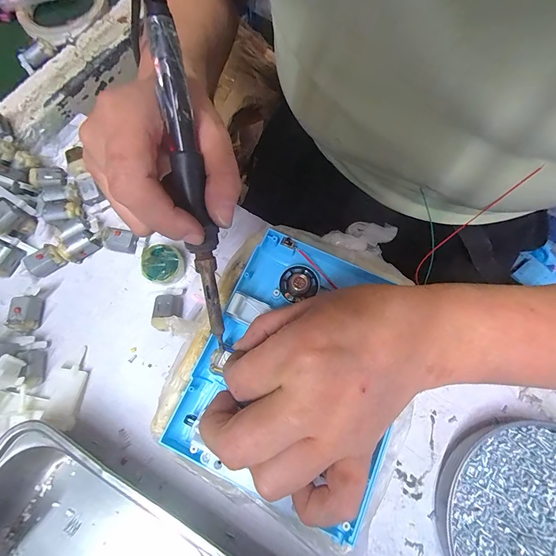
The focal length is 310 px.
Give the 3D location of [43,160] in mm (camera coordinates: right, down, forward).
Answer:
(-221, -110, 290)

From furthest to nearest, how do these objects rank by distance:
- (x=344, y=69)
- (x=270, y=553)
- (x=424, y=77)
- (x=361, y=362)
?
(x=270, y=553)
(x=344, y=69)
(x=424, y=77)
(x=361, y=362)

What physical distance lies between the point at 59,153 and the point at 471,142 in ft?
1.140

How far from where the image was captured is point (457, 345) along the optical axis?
0.159 m

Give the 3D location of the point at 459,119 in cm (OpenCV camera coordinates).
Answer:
(10.3, -9.0, 17.5)

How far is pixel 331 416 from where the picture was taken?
136mm

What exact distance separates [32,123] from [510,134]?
0.392m

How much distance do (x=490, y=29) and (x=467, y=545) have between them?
0.992 ft

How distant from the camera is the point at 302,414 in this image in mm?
134

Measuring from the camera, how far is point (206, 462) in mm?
182

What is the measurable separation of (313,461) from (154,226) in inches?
5.17

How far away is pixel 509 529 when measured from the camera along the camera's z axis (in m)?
0.215

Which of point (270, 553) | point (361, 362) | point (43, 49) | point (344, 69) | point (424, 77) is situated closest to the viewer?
point (361, 362)

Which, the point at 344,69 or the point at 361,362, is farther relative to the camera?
the point at 344,69

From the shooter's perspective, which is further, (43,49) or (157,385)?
(43,49)

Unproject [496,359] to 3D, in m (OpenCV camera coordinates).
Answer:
(0.114, 0.043, 0.160)

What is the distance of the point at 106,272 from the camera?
26.8 centimetres

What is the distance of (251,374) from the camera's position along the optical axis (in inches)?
5.88

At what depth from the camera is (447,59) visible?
15.6 cm

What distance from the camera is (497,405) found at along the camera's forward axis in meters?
0.243

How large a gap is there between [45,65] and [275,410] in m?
0.407

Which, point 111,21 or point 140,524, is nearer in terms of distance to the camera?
point 140,524
